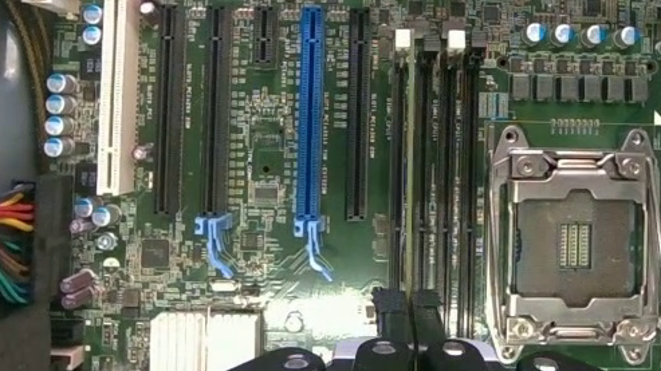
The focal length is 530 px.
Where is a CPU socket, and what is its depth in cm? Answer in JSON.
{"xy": [577, 264], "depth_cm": 22.7}
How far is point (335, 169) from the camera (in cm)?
23.0
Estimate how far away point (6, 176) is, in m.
0.21
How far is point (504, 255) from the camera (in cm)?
22.8
